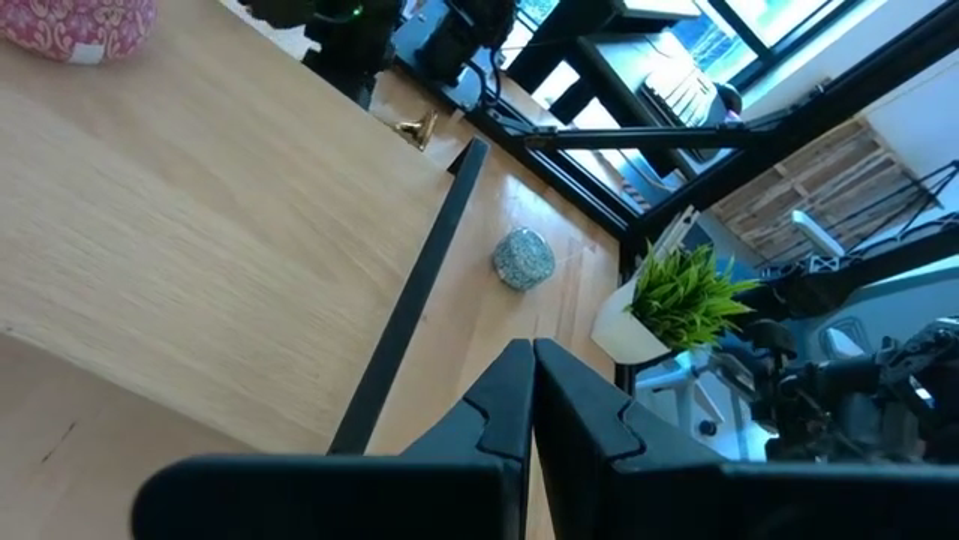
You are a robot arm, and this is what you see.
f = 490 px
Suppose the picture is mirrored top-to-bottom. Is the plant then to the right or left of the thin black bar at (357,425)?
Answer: right
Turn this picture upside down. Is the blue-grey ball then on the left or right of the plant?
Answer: right
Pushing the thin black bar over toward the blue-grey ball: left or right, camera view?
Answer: right
